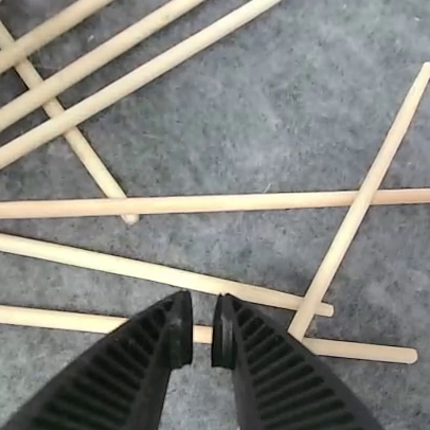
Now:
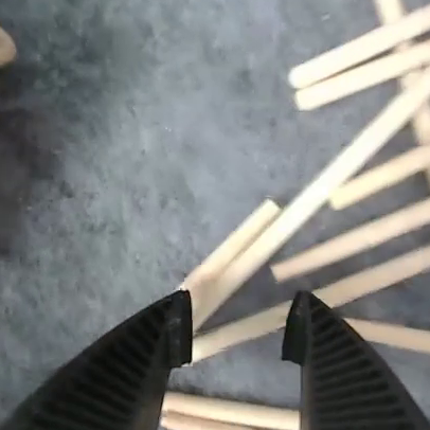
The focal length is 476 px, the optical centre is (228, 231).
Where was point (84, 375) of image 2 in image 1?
on the gripper
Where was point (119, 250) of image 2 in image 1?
out of view
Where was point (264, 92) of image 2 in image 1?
out of view
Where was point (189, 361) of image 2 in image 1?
on the gripper
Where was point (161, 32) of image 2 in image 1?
out of view
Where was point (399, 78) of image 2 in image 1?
out of view
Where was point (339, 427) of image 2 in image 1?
on the gripper
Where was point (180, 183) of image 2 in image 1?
out of view
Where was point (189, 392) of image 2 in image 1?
out of view
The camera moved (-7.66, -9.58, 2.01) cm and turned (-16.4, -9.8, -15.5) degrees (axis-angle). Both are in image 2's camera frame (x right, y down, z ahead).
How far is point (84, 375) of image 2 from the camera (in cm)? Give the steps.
In image 1: it moves with the camera, so can't triangulate
Estimated depth: about 9.4 cm
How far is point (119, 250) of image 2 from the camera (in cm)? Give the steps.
In image 1: out of view, so can't triangulate
Estimated depth: about 13.6 cm
